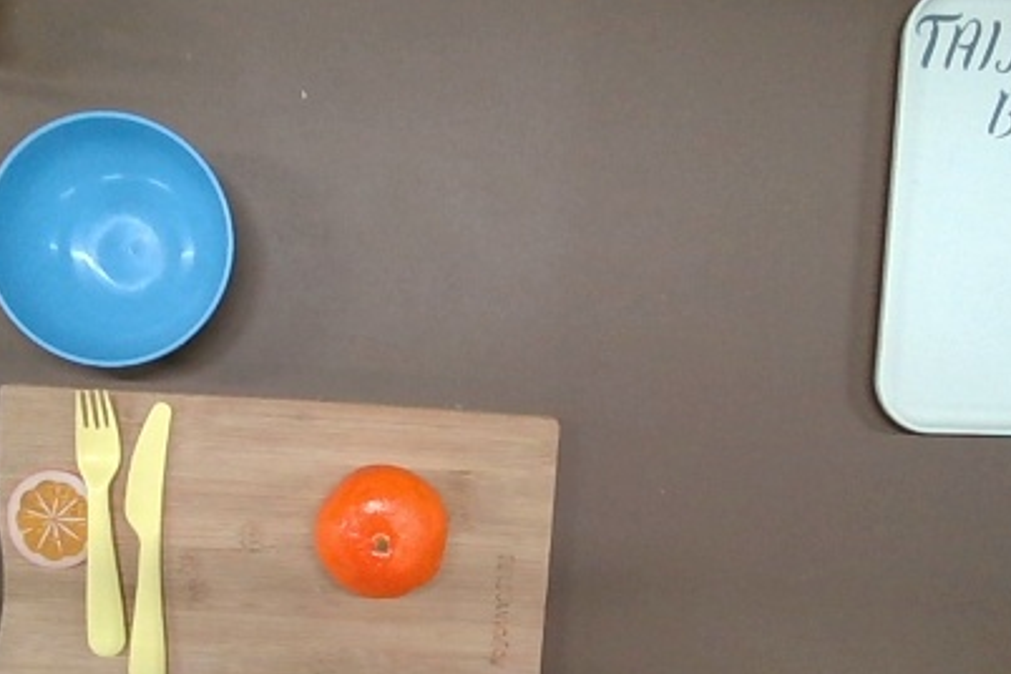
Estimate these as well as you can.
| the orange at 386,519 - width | 7.2 cm |
